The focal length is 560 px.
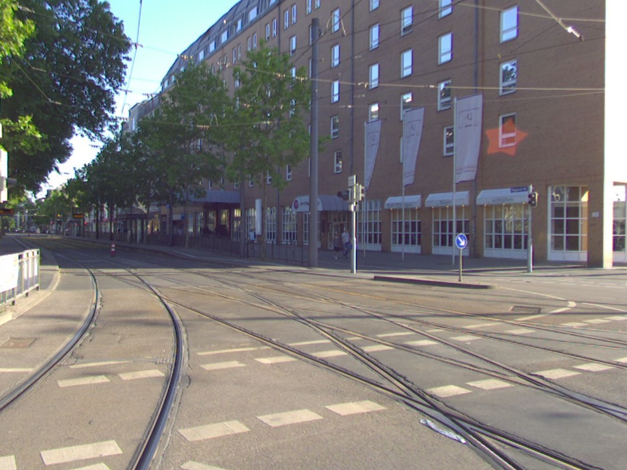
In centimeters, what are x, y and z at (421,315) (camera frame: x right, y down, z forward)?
(218, 161, 1211)

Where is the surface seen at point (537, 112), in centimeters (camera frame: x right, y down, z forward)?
(1109, -602, 3024)

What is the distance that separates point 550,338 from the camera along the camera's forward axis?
963cm

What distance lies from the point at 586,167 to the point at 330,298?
1845 cm

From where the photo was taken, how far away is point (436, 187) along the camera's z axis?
118 ft

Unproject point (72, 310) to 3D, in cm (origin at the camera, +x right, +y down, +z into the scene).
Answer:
(-507, 155, 1117)

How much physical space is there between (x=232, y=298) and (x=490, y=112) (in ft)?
75.7

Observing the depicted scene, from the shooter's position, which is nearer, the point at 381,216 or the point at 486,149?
the point at 486,149

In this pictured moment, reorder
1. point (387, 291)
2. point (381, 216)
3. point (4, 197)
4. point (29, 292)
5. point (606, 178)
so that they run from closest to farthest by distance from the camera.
point (29, 292) → point (4, 197) → point (387, 291) → point (606, 178) → point (381, 216)

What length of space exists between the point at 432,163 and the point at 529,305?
22679 mm

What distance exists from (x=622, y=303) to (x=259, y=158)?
14405 millimetres

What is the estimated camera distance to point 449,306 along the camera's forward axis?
44.9ft

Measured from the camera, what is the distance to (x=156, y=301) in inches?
535

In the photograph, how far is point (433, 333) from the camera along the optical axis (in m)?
9.68

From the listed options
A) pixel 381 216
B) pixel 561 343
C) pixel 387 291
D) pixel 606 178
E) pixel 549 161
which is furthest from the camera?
pixel 381 216

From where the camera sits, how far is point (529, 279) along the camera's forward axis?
1027 inches

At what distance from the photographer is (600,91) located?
2764 cm

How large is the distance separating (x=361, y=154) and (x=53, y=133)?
863 inches

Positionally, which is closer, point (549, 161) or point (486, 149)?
point (549, 161)

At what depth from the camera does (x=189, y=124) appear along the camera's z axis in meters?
34.4

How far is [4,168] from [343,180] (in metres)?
31.5

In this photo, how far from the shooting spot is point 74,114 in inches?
1507

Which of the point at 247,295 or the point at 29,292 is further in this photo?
the point at 247,295
